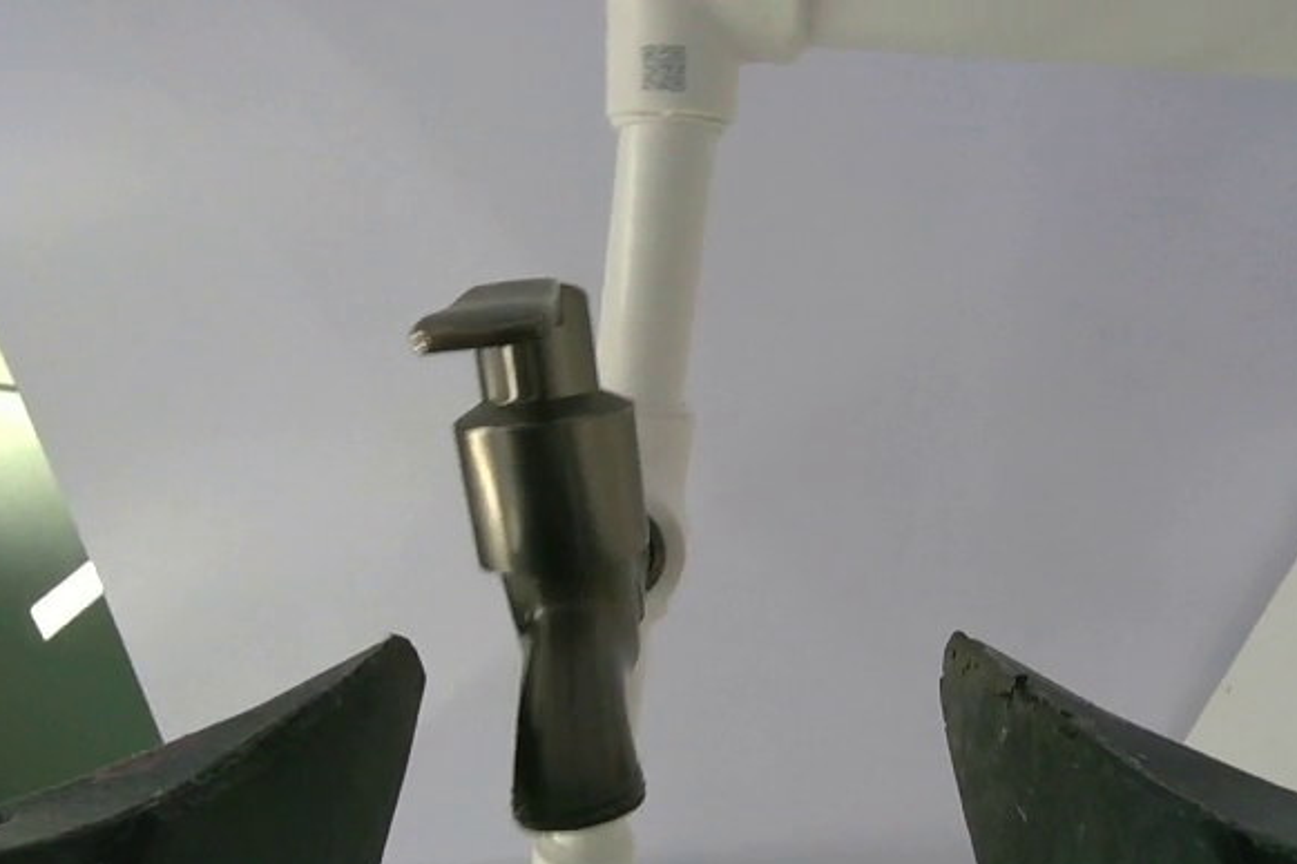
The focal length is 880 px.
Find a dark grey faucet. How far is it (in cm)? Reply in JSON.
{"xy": [548, 445], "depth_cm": 14.4}
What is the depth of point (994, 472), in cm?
58.1
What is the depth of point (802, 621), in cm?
67.9
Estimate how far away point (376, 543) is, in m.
0.691
